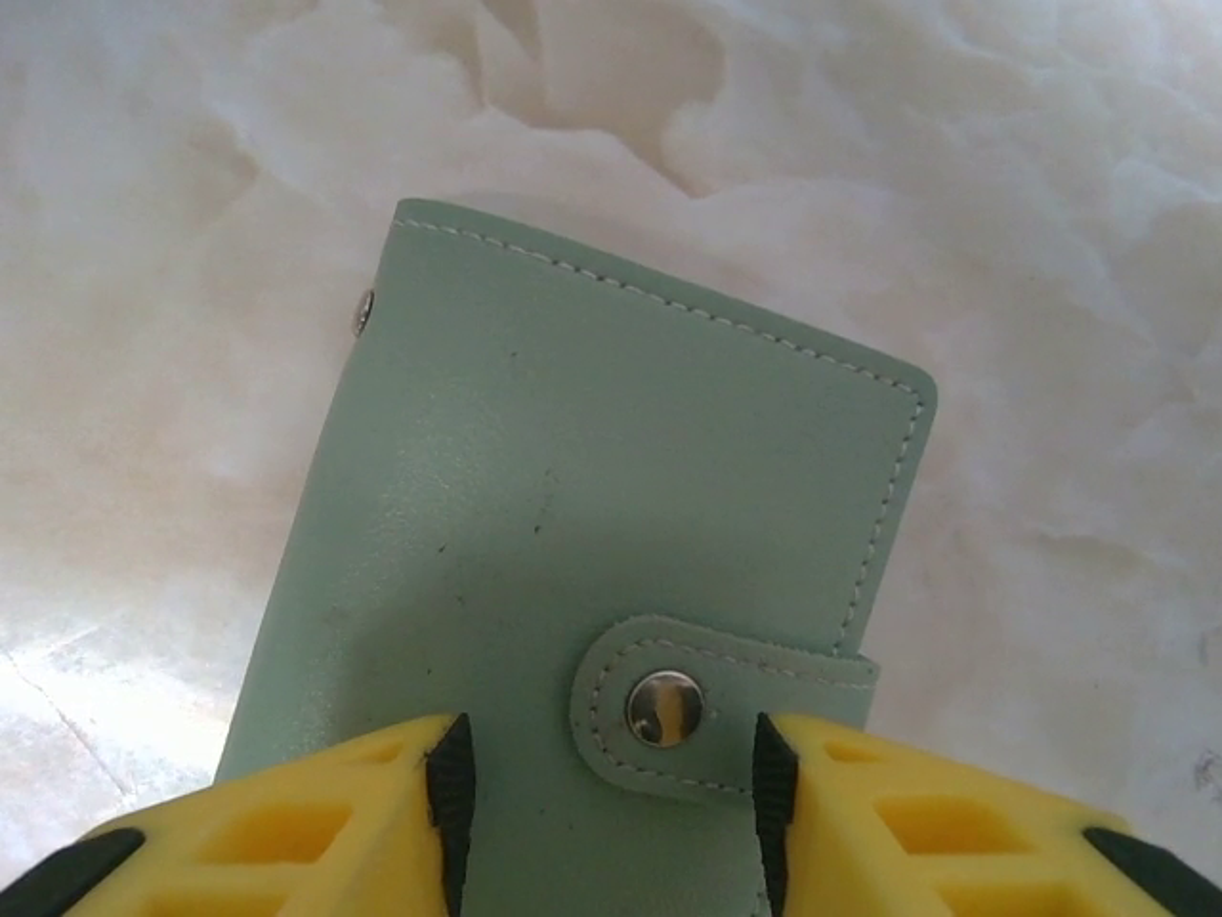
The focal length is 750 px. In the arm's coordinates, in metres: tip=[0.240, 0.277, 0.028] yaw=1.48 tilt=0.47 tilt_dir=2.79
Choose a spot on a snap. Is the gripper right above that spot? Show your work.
Snap: pixel (665, 711)
Going straight down, the gripper lands at: (614, 745)
Gap right in the picture ≈ 0.007 m
Gap up in the picture ≈ 0.005 m
Picture right, in the arm's axes = (cos(yaw), sin(yaw)) = (cos(1.48), sin(1.48)) = (0.091, 0.996)
Picture up, in the arm's axes = (-sin(yaw), cos(yaw)) = (-0.996, 0.091)
Move = gap right * picture right + gap up * picture up = 0.007 * (0.091, 0.996) + 0.005 * (-0.996, 0.091) = (-0.004, 0.007) m
Goal = tip + move = (0.240, 0.277) + (-0.004, 0.007) = (0.236, 0.284) m
Length of the move = sqrt((-0.004)^2 + 0.007^2) = 0.008 m
Lined up (within 0.02 m)? 0.008 < 0.02, so yes
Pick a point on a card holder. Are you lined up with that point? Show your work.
Card holder: pixel (573, 497)
Going straight down, the gripper lands at: (614, 745)
Gap right in the picture ≈ -0.005 m
Gap up in the picture ≈ 0.032 m
Picture right, in the arm's axes = (cos(yaw), sin(yaw)) = (cos(1.48), sin(1.48)) = (0.091, 0.996)
Picture up, in the arm's axes = (-sin(yaw), cos(yaw)) = (-0.996, 0.091)
Move = gap right * picture right + gap up * picture up = -0.005 * (0.091, 0.996) + 0.032 * (-0.996, 0.091) = (-0.032, -0.002) m
Goal = tip + move = (0.240, 0.277) + (-0.032, -0.002) = (0.208, 0.275) m
Length of the move = sqrt((-0.032)^2 + (-0.002)^2) = 0.032 m
Lined up (within 0.02 m)? 0.032 >= 0.02, so no
